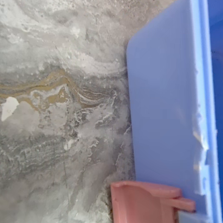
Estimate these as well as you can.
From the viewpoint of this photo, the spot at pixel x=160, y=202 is 111 mm away.
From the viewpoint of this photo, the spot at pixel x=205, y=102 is 95 mm away.
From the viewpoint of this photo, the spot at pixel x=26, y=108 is 124 mm away.
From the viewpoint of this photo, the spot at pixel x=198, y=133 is 94 mm away.
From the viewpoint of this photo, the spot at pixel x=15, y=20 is 128 mm away.
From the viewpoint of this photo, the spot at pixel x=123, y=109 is 160 mm away.
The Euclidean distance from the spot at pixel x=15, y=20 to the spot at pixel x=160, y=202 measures 124 mm.
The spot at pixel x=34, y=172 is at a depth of 122 mm.
